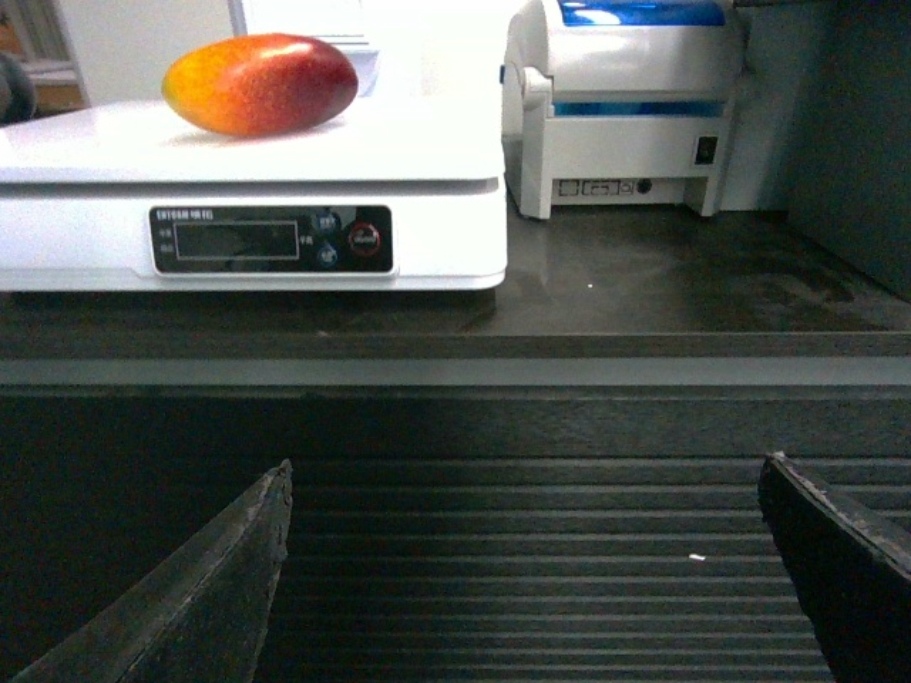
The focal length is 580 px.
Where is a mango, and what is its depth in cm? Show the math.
Position in the image: (261, 84)
Edges: (162, 94), (357, 78)
Size in the image = sqrt((357 - 162)**2 + (94 - 78)**2) = 196 px
Actual size ~ 11.8 cm
Depth = focal length * actual size / size in the image = 580 * 11.8 / 196 = 34.9 cm
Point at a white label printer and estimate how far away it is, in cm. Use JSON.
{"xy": [635, 101], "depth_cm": 44.7}
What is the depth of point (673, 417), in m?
0.340
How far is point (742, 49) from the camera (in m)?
0.435
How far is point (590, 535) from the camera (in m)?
0.382
